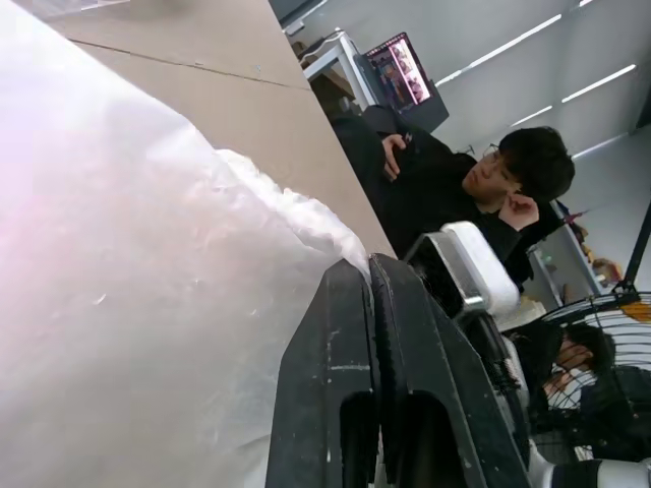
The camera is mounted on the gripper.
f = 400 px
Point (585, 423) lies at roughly 84 centimetres from the camera.
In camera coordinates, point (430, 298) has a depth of 7 centimetres.
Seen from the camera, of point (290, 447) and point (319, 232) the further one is point (319, 232).
